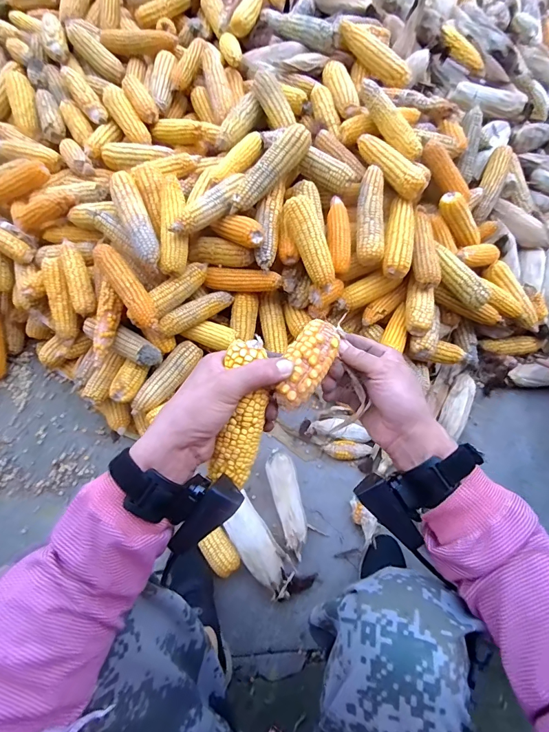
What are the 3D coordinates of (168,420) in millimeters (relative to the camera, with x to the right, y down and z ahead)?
(-82, 42, 296)

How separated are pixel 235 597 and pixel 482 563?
0.572 metres

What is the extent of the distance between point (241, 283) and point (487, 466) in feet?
2.192

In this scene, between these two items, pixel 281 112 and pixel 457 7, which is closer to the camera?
pixel 281 112

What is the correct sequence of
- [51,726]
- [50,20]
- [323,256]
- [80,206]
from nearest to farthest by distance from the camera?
[51,726]
[323,256]
[80,206]
[50,20]

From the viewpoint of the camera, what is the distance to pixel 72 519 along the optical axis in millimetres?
284

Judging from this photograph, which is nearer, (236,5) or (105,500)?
(105,500)

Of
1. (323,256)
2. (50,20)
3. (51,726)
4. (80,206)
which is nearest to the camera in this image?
(51,726)

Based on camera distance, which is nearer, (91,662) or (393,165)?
(91,662)

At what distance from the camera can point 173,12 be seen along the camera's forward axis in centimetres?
104.6

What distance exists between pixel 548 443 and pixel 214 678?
0.832 meters

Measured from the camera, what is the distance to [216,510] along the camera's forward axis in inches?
12.34

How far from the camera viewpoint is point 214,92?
89.6 centimetres

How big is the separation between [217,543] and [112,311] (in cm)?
47.8

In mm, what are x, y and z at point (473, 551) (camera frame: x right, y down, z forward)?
(157, 146, 302)

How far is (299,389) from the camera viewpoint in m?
0.324

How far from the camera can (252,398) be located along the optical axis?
325mm

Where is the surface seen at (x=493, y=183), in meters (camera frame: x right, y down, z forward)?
(0.500, -0.417, 0.878)

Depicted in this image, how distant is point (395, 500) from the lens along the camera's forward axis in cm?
35.0

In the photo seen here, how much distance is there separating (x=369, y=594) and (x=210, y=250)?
2.080 feet

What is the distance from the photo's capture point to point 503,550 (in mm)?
293

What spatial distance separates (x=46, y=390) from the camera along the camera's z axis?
92.4 centimetres

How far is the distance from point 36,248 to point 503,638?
977mm
